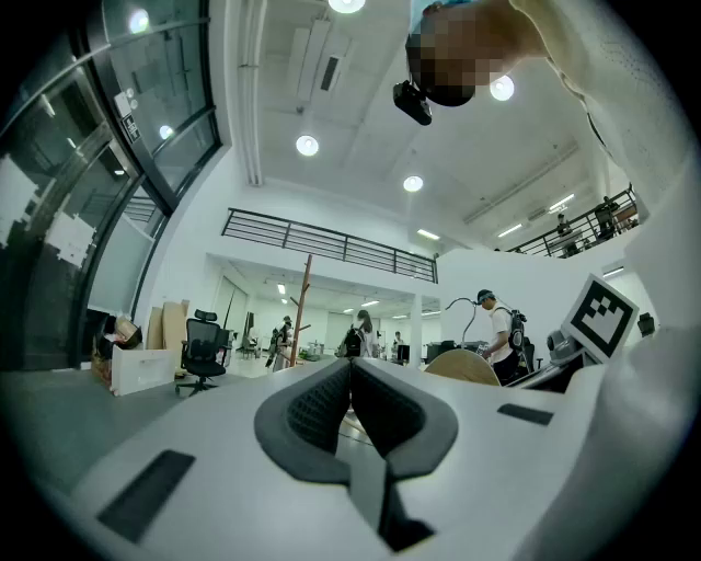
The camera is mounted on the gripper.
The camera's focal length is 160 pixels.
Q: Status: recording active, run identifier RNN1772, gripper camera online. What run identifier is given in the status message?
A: The run identifier is RNN1772.
Q: camera to the spot at (206, 333) distance pls
No need to be exact. Reply in plain English.
A: Looks like 200cm.
Q: distance from the distant pole at (301, 302) to the spot at (426, 284)? No need to be exact. Reply in plain English.
A: 459cm
Q: Measure the straight-line distance from the spot at (333, 316) to the spot at (206, 333). No need to be exact. Reply in plain English.
A: Roughly 701cm in a straight line.
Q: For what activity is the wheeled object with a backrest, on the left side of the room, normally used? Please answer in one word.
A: Sitting
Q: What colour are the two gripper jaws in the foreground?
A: The two gripper jaws are black.
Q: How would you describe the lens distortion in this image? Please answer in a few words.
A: Strong fisheye distortion with dark corners.
